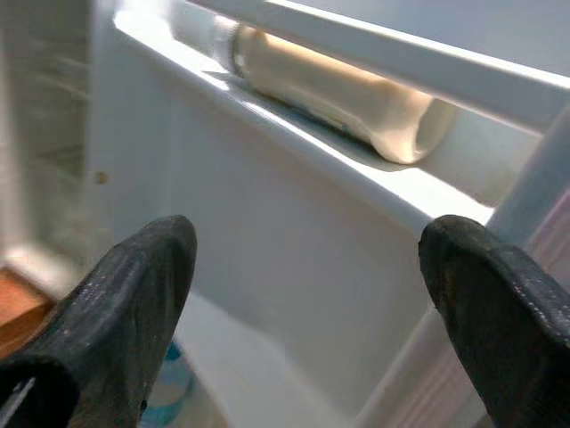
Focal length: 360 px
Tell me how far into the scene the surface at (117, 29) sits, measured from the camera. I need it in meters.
0.28m
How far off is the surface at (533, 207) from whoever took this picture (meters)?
0.09m
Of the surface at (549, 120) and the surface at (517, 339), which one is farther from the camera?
the surface at (549, 120)
